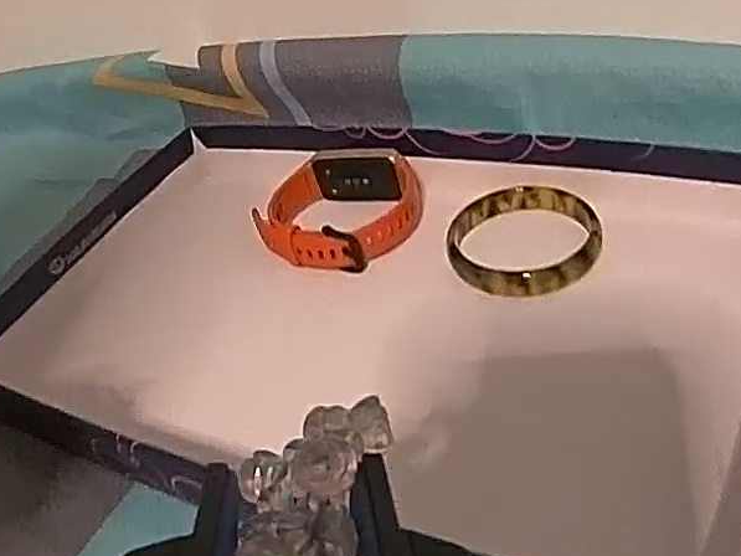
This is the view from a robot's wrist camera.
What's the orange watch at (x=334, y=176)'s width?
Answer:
7.0 cm
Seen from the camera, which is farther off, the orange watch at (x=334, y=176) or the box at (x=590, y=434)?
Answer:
The orange watch
